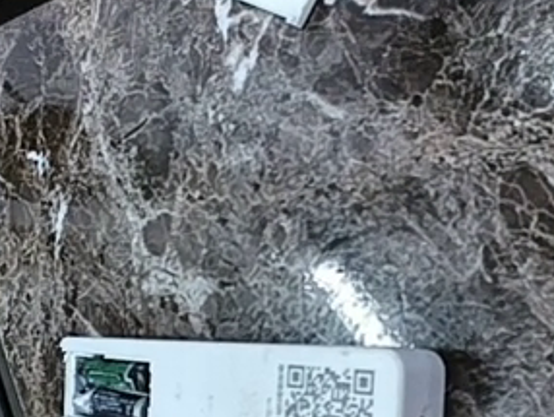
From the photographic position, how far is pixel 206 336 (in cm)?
20.9

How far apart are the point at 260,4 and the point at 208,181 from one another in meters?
0.062

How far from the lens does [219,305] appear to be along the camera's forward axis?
0.207 m

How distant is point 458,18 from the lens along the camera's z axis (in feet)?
0.539

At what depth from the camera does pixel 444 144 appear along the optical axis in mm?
160

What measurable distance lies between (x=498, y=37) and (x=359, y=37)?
0.045 metres

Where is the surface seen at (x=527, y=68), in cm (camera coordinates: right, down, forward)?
(5.9, -3.4, 14.8)

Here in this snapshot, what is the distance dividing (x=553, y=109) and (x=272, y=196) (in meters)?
0.088

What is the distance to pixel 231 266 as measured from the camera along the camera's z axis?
20.6cm

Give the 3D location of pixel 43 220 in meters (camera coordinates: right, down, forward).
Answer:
(-0.112, 0.004, 0.306)

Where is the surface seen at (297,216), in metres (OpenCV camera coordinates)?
(0.006, 0.002, 0.190)

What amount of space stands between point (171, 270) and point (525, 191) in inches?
5.01

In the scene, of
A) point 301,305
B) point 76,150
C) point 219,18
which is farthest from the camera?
point 76,150

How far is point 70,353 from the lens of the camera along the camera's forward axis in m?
0.229

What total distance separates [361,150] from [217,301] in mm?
67

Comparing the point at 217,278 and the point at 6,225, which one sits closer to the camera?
the point at 217,278

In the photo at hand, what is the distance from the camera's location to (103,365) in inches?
8.35

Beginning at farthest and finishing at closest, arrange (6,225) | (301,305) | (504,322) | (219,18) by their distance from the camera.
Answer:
(6,225), (219,18), (301,305), (504,322)

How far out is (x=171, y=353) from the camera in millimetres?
186

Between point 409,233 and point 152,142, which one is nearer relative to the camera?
point 409,233

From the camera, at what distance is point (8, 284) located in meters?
0.324

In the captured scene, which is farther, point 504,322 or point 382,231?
point 382,231
